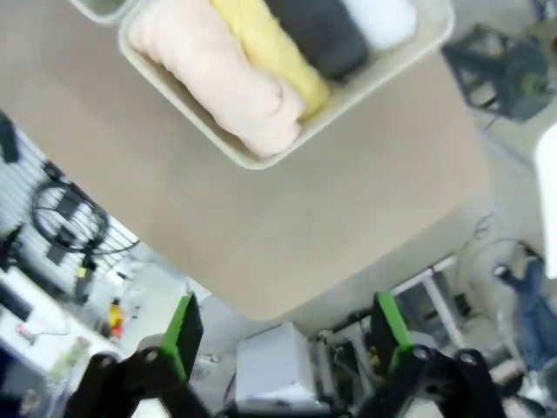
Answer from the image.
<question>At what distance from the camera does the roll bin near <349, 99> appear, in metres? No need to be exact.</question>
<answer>0.29 metres</answer>
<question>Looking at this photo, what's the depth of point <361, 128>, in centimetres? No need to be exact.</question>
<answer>45 centimetres</answer>
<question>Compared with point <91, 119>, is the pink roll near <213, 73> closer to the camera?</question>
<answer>yes</answer>
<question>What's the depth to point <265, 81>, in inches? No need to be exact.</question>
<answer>11 inches</answer>
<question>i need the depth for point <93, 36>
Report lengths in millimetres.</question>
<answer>348 millimetres</answer>
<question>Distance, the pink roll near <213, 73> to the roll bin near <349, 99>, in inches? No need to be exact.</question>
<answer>5 inches</answer>
